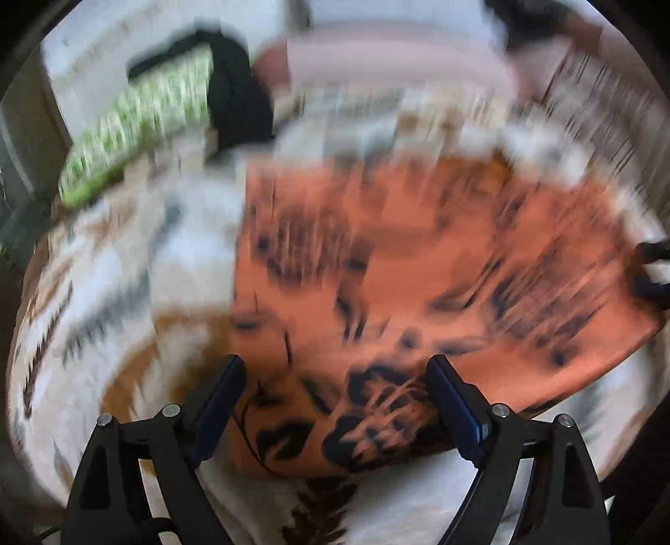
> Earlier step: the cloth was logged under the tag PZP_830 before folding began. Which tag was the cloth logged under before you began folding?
PZP_830
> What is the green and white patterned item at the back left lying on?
The leaf-print bedding
> Guess how far the blanket located at <126, 273> is from the lens. Use cm. Answer in JSON.
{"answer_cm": 20.1}
> The orange cloth located at <419, 260> from the blanket located at <126, 273>, distance? Use cm. Answer in JSON.
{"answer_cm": 27.1}
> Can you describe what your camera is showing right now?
A dark-patterned orange cloth is spread on a bed with leaf-print bedding, with pillows and a black item towards the back and black gripper fingers in the foreground.
